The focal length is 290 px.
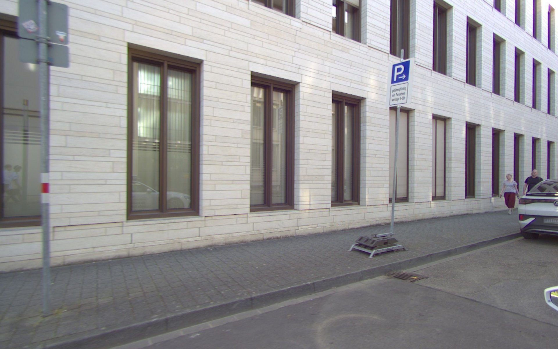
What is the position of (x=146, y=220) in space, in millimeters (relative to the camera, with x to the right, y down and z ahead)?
(-2430, 761, 5173)

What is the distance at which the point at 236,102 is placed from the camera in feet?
20.0

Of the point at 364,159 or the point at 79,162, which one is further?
the point at 364,159

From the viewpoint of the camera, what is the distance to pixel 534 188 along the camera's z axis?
735 cm

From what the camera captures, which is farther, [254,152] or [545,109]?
[545,109]

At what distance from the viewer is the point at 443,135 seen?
11.1 meters

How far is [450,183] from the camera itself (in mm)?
11082

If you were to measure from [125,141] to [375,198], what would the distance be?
265 inches

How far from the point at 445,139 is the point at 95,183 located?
1144 centimetres

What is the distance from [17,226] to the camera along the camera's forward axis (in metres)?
4.25

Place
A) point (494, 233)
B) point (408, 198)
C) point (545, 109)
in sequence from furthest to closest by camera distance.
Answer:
point (545, 109), point (408, 198), point (494, 233)

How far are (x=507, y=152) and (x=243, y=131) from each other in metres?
14.2

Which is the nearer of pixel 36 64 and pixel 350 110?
pixel 36 64

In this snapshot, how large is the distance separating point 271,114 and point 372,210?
13.5ft

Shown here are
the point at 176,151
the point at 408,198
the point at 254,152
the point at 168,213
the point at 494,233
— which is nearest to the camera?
the point at 168,213

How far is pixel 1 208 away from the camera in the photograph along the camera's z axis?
440 centimetres

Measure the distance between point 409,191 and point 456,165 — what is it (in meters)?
3.12

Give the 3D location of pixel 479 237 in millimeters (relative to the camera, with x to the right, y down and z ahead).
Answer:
(4958, 1450, 7145)

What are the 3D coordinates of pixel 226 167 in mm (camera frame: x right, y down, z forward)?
(-1142, -185, 6027)

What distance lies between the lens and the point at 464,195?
11.8 meters

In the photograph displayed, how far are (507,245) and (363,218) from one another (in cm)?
334

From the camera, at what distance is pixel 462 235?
23.5 feet

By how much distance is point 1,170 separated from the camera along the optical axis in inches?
175
